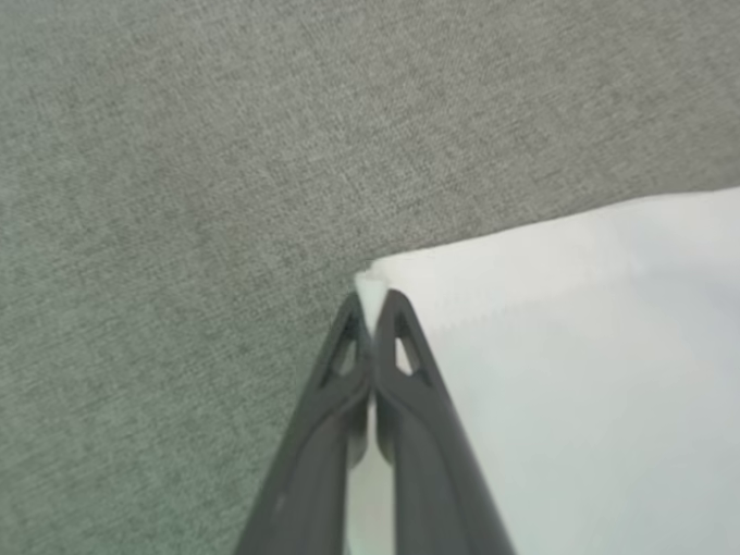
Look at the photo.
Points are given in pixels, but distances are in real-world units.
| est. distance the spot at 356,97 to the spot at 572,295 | 7 cm |
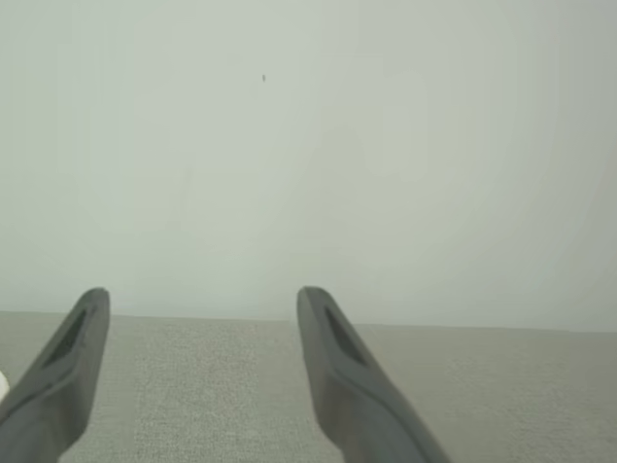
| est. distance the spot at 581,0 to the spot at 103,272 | 66 cm |
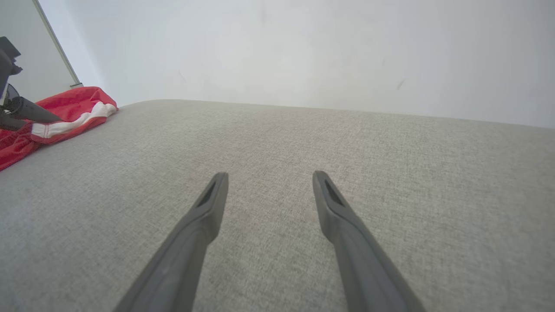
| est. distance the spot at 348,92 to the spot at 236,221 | 39 cm |
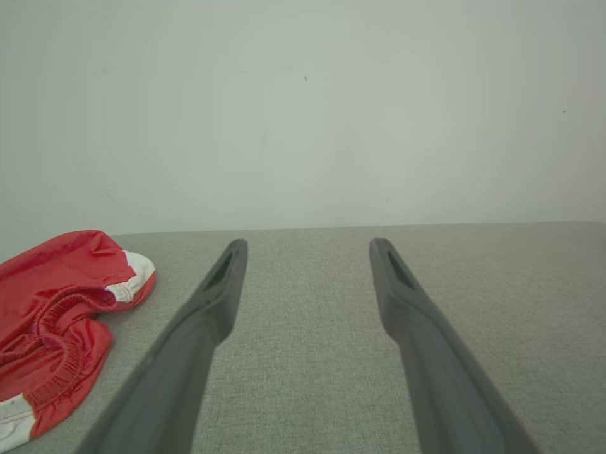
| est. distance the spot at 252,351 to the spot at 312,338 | 5 cm |
